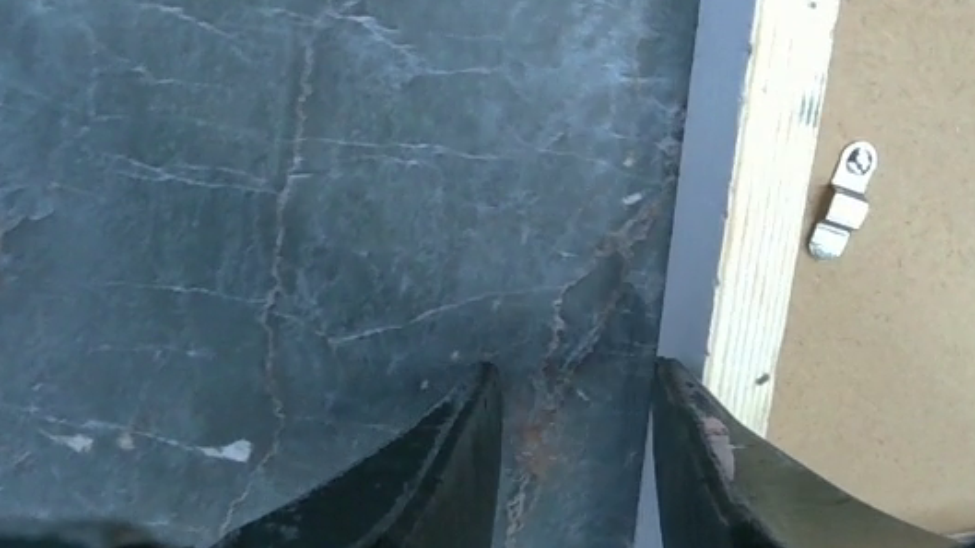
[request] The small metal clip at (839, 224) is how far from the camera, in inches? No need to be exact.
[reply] ~6 in
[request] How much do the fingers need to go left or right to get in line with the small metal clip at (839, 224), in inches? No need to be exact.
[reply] right: 2 in
